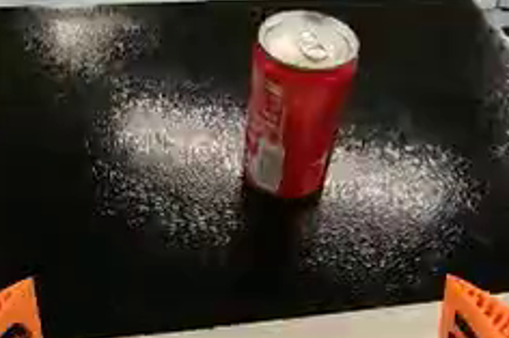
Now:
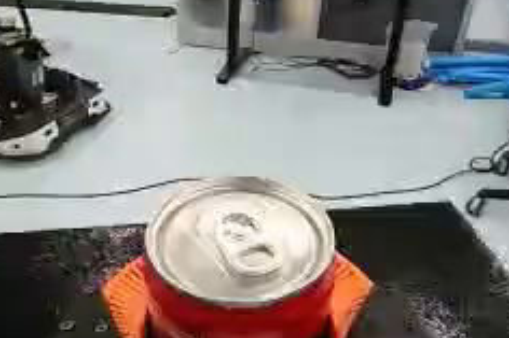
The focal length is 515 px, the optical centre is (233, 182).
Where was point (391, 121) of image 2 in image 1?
out of view
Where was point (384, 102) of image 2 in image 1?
out of view
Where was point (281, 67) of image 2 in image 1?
out of view
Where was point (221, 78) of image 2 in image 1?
out of view
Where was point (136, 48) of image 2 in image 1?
out of view
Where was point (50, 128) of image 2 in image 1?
out of view
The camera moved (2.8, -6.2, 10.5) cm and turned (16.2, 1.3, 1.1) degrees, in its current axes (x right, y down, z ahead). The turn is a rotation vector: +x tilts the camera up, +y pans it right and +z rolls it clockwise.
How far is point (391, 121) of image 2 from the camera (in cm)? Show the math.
In image 1: out of view, so can't triangulate
Depth by eye ≈ 250.1 cm
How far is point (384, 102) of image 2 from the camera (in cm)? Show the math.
In image 1: out of view, so can't triangulate
Depth by eye ≈ 266.5 cm
